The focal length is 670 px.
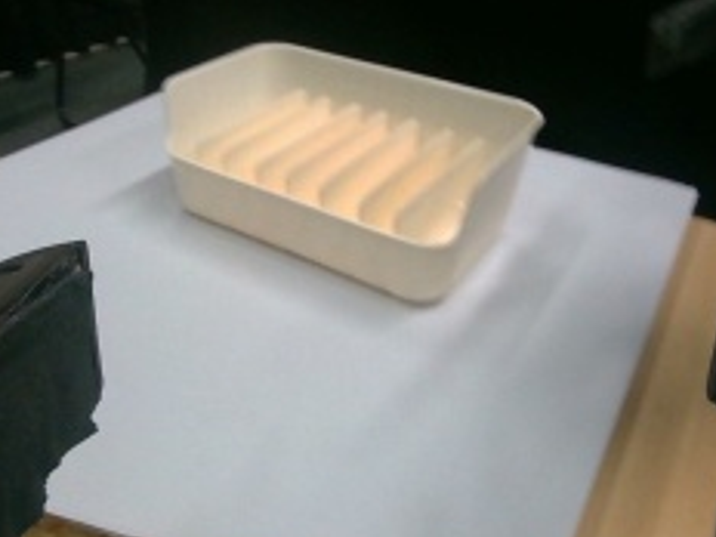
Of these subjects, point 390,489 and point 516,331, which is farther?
point 516,331

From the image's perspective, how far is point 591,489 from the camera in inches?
13.23

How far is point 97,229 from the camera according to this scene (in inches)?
18.21

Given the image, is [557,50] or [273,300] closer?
[273,300]

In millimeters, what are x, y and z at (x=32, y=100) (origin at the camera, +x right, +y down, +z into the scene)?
(-1105, -571, 2226)

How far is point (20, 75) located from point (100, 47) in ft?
1.192

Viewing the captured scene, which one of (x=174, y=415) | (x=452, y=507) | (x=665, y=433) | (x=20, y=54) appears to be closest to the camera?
(x=452, y=507)

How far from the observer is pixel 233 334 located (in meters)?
0.385

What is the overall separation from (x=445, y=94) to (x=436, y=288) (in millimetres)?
154

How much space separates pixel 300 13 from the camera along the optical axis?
3.510ft

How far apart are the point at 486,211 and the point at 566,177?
19.1cm

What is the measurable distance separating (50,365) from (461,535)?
0.820 ft

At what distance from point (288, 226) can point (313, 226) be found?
0.85 inches

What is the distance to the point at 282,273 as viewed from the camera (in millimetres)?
435

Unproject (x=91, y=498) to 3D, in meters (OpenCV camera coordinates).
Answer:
(-0.117, 0.101, 0.293)

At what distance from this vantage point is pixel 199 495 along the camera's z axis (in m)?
0.298

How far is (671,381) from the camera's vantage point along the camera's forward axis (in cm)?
40.1

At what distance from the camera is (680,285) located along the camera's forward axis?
481 millimetres

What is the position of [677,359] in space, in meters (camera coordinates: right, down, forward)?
(0.196, 0.056, 0.416)

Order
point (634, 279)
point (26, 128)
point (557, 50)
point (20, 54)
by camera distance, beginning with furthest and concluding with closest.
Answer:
point (20, 54) → point (26, 128) → point (557, 50) → point (634, 279)

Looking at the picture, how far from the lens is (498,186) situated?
412mm

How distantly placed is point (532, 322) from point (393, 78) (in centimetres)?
20.7

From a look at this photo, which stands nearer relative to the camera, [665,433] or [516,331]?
[665,433]
